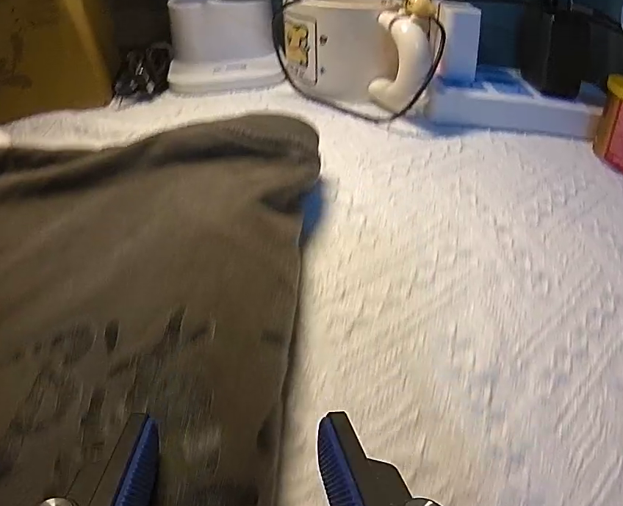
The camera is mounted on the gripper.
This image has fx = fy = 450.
What's the z-distance of the white tabletop at [539, 339] from the camera?
1: 67 centimeters 2: 17 centimeters 3: 34 centimeters 4: 131 centimeters
2
How far back from the lens is the point at [177, 100]?
1: 33 centimeters 2: 23 centimeters
1
I'd like the distance from the camera to the point at [499, 81].
1: 31 centimeters 2: 50 centimeters 3: 19 centimeters
1
If you measured from the camera, how much farther would the point at [106, 70] be than the point at [508, 235]?
1: 10 centimeters 2: 7 centimeters
1
